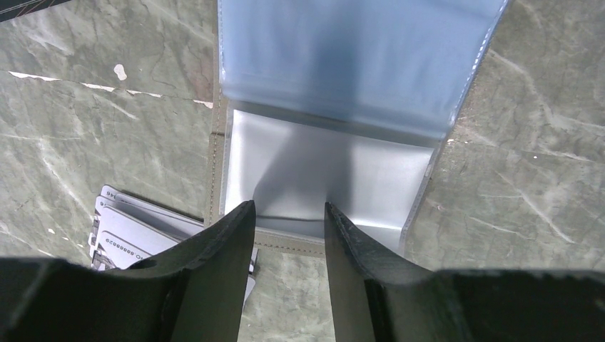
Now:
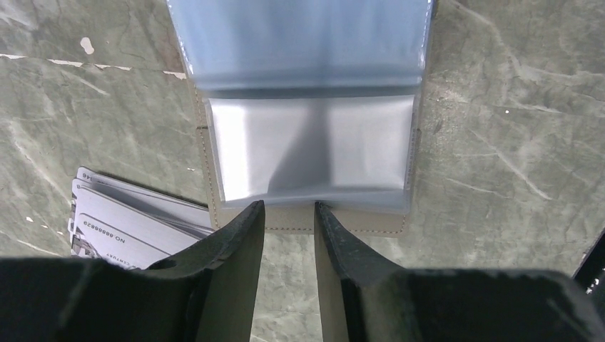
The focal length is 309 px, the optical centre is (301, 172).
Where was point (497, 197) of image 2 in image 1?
[519, 238]
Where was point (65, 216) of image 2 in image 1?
[87, 231]
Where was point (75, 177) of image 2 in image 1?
[100, 194]
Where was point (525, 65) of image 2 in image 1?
[557, 113]
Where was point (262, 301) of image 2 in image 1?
[275, 322]
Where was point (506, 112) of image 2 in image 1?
[535, 157]
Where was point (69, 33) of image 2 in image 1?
[104, 60]
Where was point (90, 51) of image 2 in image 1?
[123, 77]
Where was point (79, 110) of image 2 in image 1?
[108, 131]
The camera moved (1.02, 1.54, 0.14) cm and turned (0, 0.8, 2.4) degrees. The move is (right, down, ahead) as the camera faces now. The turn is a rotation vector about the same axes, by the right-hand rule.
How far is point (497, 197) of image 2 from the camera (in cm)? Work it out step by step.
Match in image 1: (519, 238)
Lens distortion: small
With the camera's turn undone = (519, 238) rotated by (0, -0.8, -2.4) degrees = (515, 228)
Shift in y = 228 - 197 = 31 px
Pixels from centre = 228 - 172 = 56 px
Depth = (focal length × move down - pixels from centre × move ahead) / shift = (309 × 1.54 - 56 × 0.14) / 31 = (475.86 - 7.84) / 31 = 468.02 / 31 = 15.1 cm
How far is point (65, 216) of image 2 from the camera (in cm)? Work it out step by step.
Match in image 1: (87, 231)
Lens distortion: small
With the camera's turn undone = (87, 231) rotated by (0, -0.8, -2.4) degrees = (83, 241)
Shift in y = 241 - 216 = 25 px
Pixels from centre = 241 - 172 = 69 px
Depth = (focal length × move down - pixels from centre × move ahead) / shift = (309 × 1.54 - 69 × 0.14) / 25 = (475.86 - 9.66) / 25 = 466.2 / 25 = 18.6 cm
